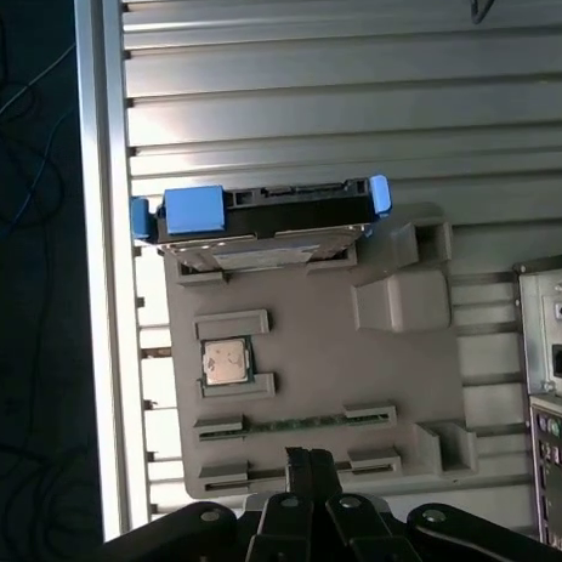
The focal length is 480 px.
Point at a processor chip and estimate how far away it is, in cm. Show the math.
Location: (227, 362)
Opposite edges: (201, 364), (254, 358)
Span in pixels = sqrt((254 - 201)**2 + (364 - 358)**2) = 53 px
Actual span ~ 3.9 cm
Depth = focal length * actual span / span in pixels = 480 * 3.9 / 53 = 35.3 cm
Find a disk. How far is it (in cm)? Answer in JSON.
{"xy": [253, 214], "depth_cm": 22.1}
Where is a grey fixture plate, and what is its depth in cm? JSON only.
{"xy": [302, 391], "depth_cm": 36.4}
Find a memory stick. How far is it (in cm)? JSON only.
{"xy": [294, 421], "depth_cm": 36.0}
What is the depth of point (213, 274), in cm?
33.1
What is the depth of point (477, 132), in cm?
38.2
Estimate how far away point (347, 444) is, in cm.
36.3
